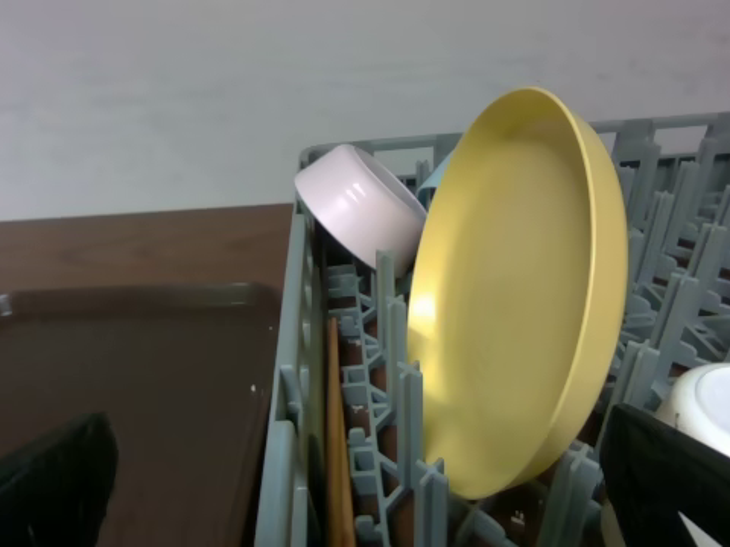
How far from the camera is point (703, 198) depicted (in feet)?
1.598

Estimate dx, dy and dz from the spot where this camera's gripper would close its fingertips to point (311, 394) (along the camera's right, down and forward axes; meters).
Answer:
(-0.023, 0.025, 0.149)

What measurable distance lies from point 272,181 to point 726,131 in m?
0.485

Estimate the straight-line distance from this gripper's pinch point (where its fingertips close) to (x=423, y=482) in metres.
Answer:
0.088

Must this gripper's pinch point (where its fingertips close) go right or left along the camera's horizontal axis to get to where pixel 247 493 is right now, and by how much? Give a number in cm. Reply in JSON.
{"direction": "left", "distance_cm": 6.1}

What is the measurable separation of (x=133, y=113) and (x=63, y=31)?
10.2cm

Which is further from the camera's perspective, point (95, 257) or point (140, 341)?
point (95, 257)

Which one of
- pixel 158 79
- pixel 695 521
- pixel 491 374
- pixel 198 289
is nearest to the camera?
pixel 695 521

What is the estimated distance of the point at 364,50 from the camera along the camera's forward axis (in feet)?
1.716

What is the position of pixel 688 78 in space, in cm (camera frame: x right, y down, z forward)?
(35.7, -21.6, 55.2)

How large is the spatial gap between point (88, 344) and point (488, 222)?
320 millimetres

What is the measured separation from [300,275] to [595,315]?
6.48 inches

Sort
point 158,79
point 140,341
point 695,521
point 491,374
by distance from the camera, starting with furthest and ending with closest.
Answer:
point 158,79, point 140,341, point 491,374, point 695,521

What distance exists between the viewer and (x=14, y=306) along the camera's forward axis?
431mm

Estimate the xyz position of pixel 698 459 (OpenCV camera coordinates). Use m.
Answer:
(0.049, 0.027, 0.073)

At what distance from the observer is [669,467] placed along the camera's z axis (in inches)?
3.04

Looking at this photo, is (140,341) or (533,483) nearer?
(533,483)

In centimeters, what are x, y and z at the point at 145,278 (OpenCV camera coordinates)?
(-21.3, 0.5, 46.9)

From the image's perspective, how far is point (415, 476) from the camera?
0.248m

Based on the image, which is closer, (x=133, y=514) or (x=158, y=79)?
(x=133, y=514)

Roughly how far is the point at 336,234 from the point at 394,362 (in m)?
0.105

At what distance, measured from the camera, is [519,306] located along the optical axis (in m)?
0.249

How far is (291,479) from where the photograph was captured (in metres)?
0.165

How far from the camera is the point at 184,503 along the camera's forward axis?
0.264 metres

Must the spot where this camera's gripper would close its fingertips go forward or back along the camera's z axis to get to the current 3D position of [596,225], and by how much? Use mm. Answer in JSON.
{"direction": "forward", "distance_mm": 57}

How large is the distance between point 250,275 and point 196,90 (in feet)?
0.759

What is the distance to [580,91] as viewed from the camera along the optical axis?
554 millimetres
